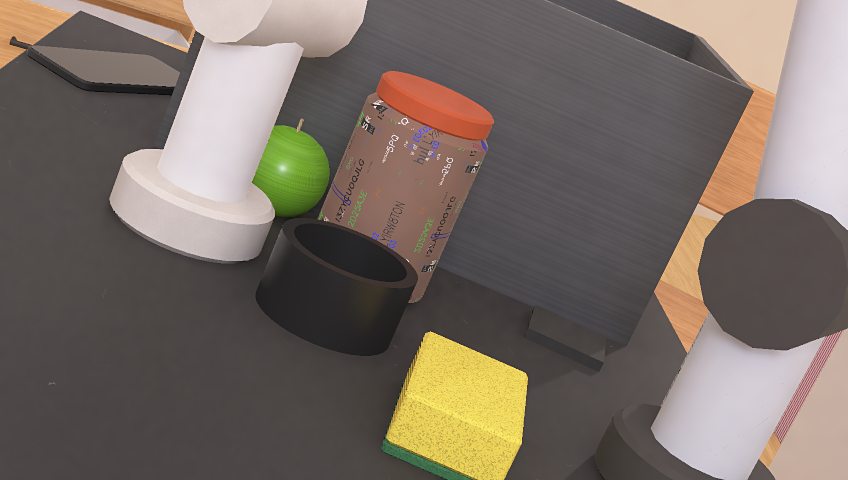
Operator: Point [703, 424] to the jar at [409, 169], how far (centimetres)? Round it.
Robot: about 25 centimeters
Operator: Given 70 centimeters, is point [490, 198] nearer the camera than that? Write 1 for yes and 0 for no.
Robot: 0
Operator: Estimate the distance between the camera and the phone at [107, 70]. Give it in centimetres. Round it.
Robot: about 115 centimeters
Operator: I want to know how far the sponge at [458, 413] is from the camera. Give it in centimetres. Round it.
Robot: about 71 centimeters
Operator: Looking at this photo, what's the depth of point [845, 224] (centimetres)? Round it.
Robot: about 74 centimeters
